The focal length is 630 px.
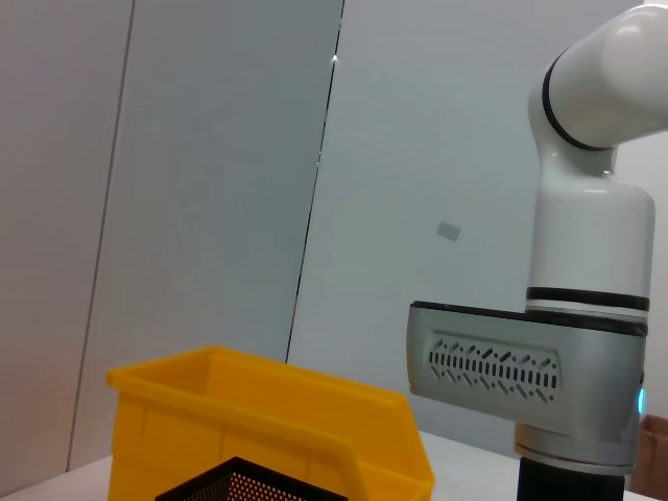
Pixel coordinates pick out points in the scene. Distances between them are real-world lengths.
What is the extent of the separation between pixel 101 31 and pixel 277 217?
1.207ft

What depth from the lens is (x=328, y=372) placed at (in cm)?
92.6

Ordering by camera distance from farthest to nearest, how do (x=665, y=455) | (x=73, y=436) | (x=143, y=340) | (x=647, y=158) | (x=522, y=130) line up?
(x=665, y=455), (x=647, y=158), (x=522, y=130), (x=143, y=340), (x=73, y=436)

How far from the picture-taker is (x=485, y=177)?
884mm

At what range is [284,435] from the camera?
0.40 meters

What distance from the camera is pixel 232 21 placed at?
2.200 ft

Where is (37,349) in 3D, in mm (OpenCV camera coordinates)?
(-225, 74, 497)

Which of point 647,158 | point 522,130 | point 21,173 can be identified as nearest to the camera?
point 21,173

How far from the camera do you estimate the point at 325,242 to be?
3.037ft

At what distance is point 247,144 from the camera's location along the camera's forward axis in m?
0.74

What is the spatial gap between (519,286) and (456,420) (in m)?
0.21

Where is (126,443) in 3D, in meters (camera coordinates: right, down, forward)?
(-0.139, 0.132, 0.446)

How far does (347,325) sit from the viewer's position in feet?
3.03

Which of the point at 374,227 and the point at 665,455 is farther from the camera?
the point at 665,455

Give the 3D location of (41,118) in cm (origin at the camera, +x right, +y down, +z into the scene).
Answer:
(-20.8, -9.9, 46.7)

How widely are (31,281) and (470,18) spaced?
67.4cm

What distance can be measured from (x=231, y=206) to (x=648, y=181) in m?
1.46

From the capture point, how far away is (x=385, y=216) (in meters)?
0.91

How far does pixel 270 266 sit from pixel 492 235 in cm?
31.0

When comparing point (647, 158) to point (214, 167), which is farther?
point (647, 158)

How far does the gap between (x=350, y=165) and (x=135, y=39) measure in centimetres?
42.6

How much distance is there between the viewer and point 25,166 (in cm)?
46.2

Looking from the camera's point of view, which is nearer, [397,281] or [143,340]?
[143,340]
